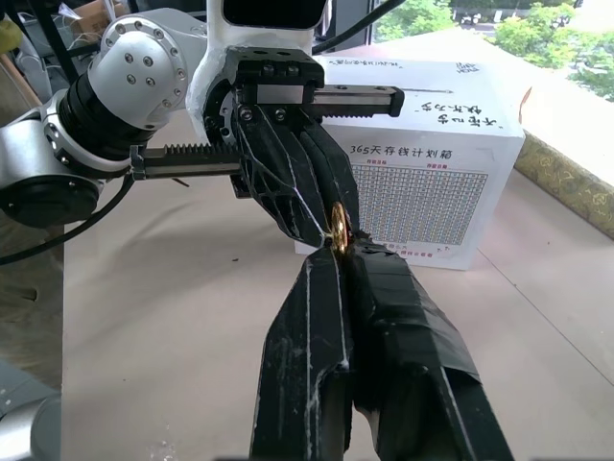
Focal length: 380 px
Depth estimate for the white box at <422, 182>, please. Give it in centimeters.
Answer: Depth: 34 centimeters.
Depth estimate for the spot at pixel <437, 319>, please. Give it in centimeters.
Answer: Depth: 6 centimeters.
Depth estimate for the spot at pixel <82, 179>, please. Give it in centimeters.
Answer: Depth: 27 centimeters.
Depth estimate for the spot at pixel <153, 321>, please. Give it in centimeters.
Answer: Depth: 33 centimeters.
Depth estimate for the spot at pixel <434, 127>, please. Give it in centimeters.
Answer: Depth: 31 centimeters.
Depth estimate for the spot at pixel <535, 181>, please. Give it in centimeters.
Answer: Depth: 47 centimeters.
